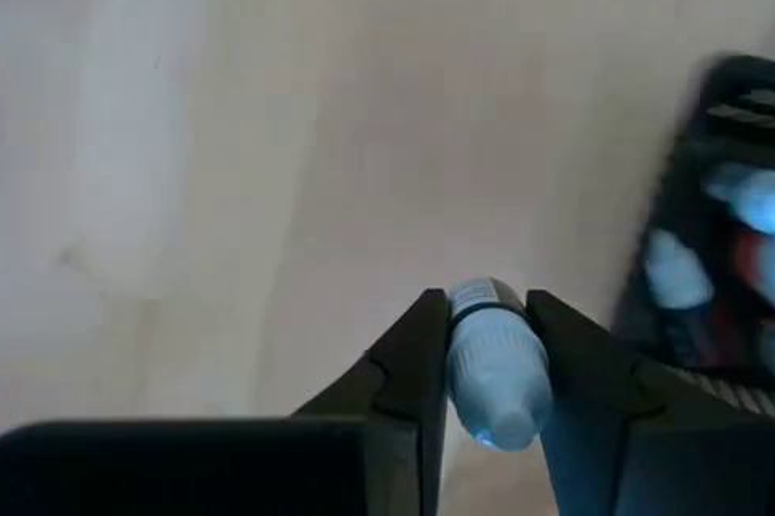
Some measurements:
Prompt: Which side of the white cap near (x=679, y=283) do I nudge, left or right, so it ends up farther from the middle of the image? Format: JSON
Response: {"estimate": "left"}

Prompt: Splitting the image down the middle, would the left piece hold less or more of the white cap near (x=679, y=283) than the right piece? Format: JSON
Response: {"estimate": "less"}

